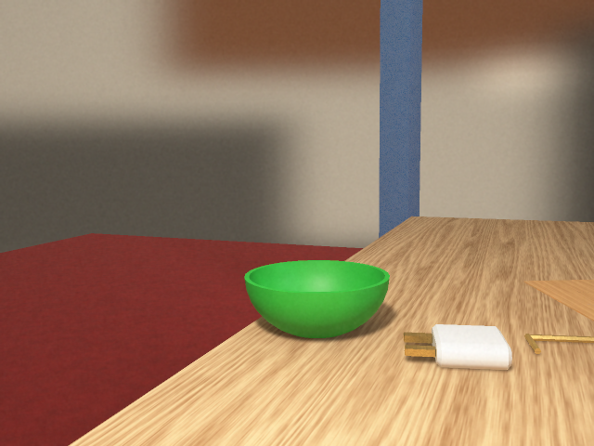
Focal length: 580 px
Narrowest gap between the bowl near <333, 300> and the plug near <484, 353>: 23 mm
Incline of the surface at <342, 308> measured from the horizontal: 72°
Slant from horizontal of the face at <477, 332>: 0°
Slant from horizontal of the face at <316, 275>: 72°
